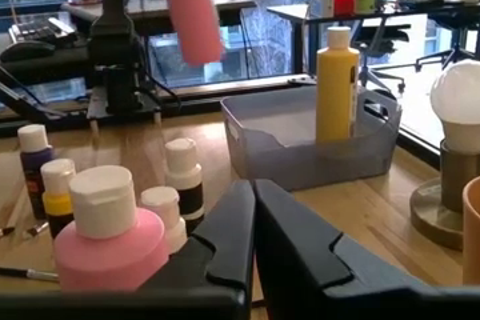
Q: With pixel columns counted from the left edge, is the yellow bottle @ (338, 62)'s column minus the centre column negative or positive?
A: positive
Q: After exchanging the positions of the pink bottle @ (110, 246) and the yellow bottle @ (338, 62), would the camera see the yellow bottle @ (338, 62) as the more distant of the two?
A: no
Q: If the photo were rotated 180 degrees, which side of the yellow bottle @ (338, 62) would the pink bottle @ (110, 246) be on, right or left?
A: right
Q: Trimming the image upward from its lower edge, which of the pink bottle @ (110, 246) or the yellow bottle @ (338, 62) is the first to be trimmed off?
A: the pink bottle
